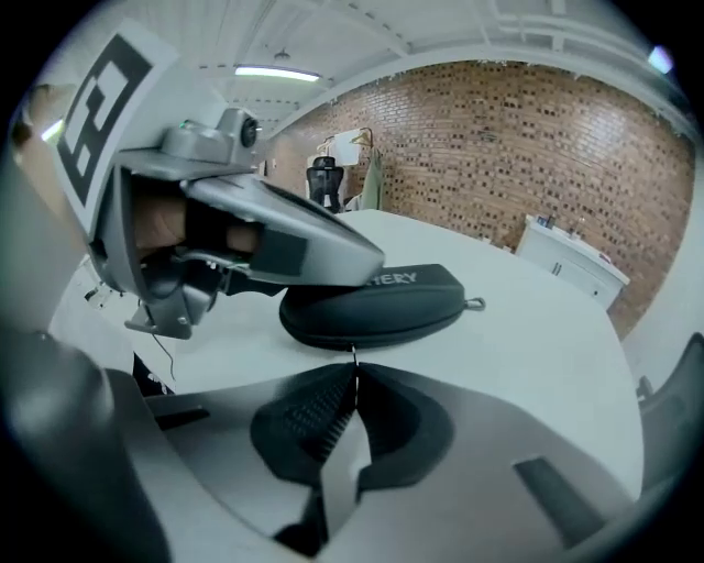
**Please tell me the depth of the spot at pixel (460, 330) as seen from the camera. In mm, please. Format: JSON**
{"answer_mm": 152}

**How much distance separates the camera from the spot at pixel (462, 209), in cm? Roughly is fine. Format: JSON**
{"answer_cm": 159}

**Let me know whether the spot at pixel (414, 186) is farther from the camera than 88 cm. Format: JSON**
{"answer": true}

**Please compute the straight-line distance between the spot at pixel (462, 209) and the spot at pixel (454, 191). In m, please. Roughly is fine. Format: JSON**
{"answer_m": 0.22}

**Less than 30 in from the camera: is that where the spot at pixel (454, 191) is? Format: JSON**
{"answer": false}

